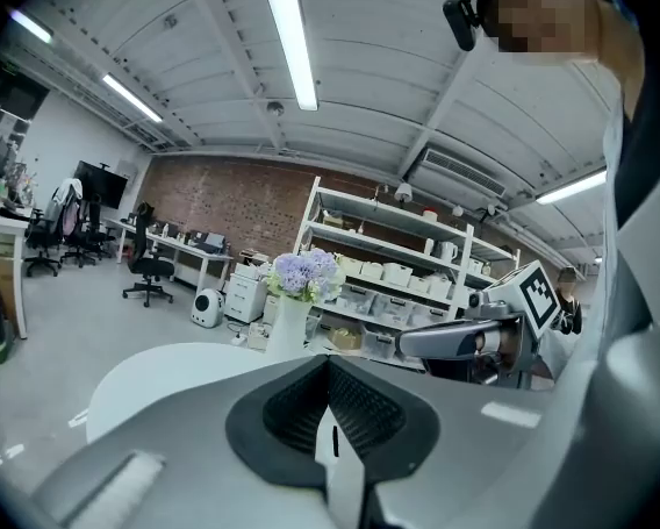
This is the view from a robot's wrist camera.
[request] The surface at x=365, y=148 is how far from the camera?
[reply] 235 centimetres.
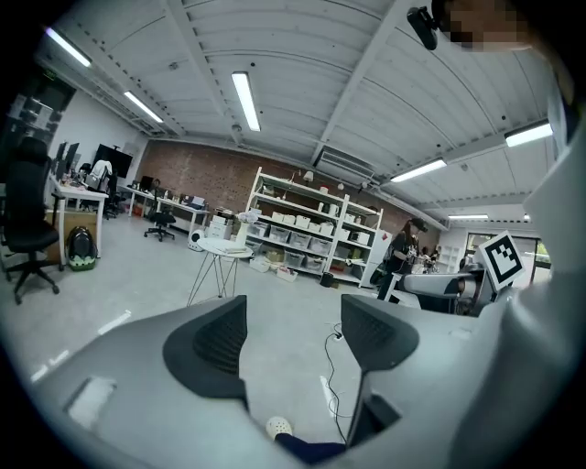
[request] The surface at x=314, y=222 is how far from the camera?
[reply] 345 centimetres.
